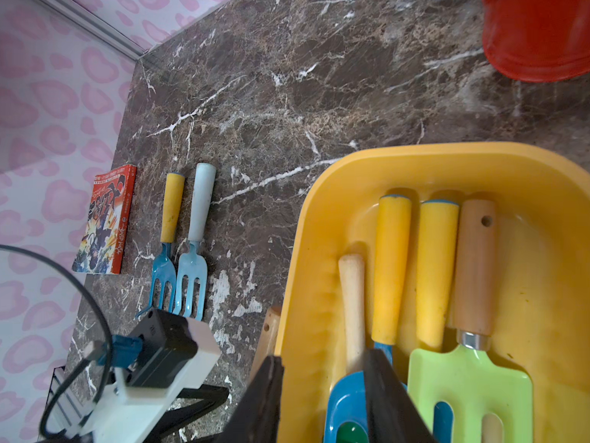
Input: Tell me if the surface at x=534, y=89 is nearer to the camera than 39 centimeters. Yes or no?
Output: Yes
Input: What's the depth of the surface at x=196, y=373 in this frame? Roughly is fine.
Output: Roughly 17 centimeters.
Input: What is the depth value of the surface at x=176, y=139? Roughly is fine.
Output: 47 centimeters or so.
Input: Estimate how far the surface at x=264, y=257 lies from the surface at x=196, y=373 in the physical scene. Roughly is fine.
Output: It comes to 14 centimeters.
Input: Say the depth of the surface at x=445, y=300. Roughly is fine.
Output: 16 centimeters or so.
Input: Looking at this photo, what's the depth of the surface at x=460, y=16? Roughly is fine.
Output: 21 centimeters.
